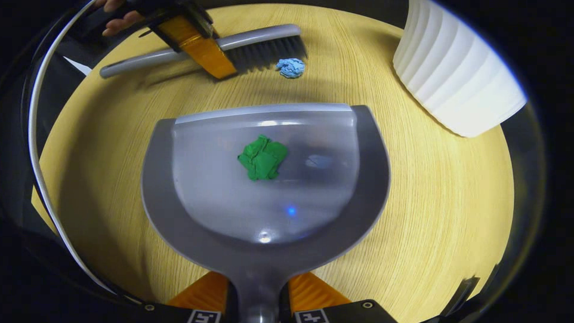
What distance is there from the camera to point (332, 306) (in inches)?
2.53

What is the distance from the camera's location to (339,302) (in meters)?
0.073

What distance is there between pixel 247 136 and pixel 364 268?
182 millimetres

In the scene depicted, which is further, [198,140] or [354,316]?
[198,140]

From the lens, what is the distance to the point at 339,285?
0.141m

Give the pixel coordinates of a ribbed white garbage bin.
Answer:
[456, 76]

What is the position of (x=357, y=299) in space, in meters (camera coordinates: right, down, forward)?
(0.078, 0.140, 0.135)

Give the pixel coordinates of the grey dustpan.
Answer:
(203,210)

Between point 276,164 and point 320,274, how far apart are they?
0.119m

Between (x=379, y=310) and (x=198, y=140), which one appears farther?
(x=198, y=140)

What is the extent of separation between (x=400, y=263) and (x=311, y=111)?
191 mm

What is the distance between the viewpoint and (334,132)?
0.192 metres

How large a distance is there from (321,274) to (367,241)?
5.4 cm

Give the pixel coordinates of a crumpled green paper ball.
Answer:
(262, 157)

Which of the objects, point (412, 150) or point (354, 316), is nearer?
point (354, 316)

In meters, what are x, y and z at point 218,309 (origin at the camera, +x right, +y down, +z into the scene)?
(-0.029, 0.079, 0.063)

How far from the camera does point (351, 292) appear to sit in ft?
0.454

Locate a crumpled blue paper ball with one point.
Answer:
(290, 67)

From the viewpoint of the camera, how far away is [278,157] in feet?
0.593

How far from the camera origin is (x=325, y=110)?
19.0cm

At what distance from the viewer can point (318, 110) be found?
19.0 cm
